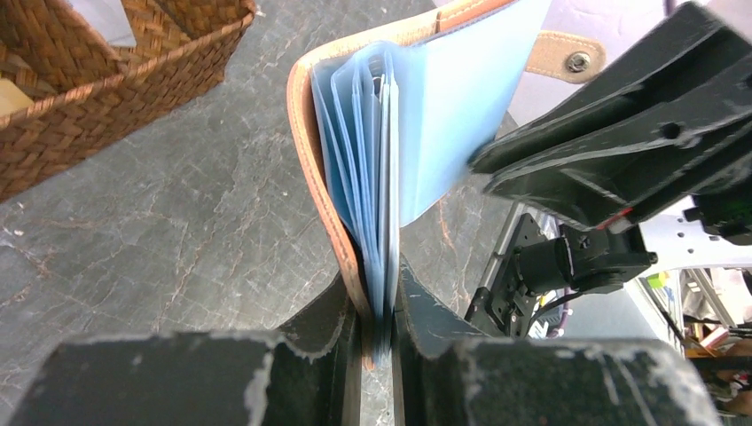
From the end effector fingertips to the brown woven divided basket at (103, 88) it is 15.9 centimetres.
